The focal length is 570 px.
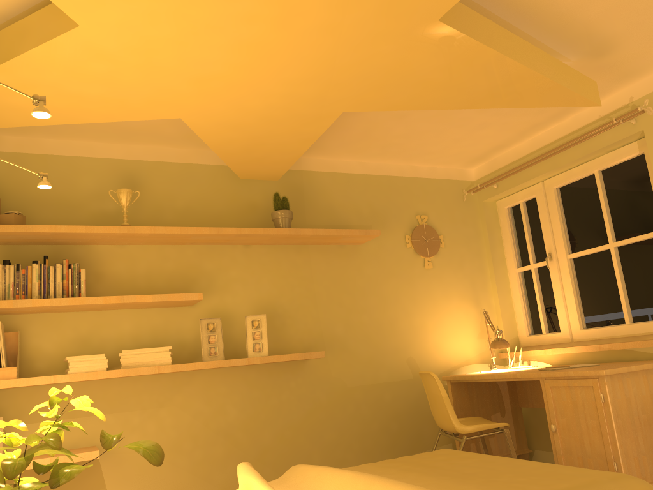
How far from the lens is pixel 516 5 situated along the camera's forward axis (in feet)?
8.47

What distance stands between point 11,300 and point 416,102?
232 centimetres

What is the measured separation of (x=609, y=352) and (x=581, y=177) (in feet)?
4.06

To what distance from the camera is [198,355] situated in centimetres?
354

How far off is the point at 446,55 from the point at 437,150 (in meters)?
1.88

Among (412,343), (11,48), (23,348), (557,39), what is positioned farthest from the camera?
(412,343)

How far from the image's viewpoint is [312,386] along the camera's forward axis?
3.81m

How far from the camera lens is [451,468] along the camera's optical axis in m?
2.32

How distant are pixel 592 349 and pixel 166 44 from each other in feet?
10.5

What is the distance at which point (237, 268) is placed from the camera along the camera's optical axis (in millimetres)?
3778

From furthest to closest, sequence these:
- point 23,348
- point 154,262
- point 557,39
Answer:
1. point 154,262
2. point 23,348
3. point 557,39

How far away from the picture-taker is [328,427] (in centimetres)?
379

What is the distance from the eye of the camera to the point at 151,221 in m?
3.61

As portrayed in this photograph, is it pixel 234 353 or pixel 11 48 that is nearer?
pixel 11 48

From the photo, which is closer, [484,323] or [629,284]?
[629,284]

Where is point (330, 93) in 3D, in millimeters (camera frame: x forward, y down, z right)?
(2711, -726, 20)

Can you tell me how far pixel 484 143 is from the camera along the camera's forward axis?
4.29 meters

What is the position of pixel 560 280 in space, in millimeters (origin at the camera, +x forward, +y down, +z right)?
(4209, 263, 1740)

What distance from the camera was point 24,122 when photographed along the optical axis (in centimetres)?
269

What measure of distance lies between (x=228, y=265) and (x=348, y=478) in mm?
1997

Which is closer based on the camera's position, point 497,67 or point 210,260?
point 497,67

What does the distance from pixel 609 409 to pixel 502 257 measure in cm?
196

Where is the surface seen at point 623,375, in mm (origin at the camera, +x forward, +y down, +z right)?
(3028, 698, 1589)
